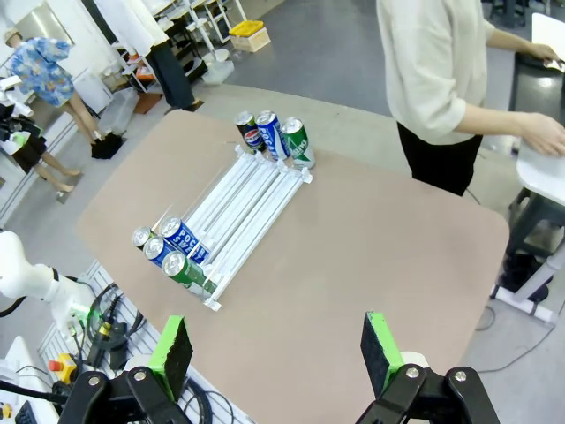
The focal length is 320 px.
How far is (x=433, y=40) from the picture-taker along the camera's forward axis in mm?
478

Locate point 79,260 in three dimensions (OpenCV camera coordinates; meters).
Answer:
(-1.637, 0.322, 2.198)

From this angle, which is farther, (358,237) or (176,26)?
(176,26)

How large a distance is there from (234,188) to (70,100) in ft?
8.253

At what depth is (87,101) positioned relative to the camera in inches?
124.33

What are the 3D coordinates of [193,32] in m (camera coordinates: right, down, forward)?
(-0.993, -2.080, 3.045)

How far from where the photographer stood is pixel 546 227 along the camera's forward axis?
4.172ft

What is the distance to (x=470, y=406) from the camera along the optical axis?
0.073m

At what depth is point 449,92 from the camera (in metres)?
0.527

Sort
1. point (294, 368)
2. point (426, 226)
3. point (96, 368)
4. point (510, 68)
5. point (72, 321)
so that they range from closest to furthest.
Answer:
point (294, 368), point (426, 226), point (96, 368), point (72, 321), point (510, 68)

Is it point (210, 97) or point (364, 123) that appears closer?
point (364, 123)

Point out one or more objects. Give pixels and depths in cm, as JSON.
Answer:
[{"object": "rack", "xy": [248, 203], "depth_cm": 76.8}, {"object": "person", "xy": [437, 71], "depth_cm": 51.5}]

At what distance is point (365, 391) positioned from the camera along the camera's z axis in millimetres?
485

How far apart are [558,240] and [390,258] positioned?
1362 millimetres

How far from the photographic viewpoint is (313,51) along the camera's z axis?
2.691 metres

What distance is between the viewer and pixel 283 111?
231.6 cm

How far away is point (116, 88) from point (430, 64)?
160.02 inches

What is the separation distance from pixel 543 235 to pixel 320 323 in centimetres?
144.8
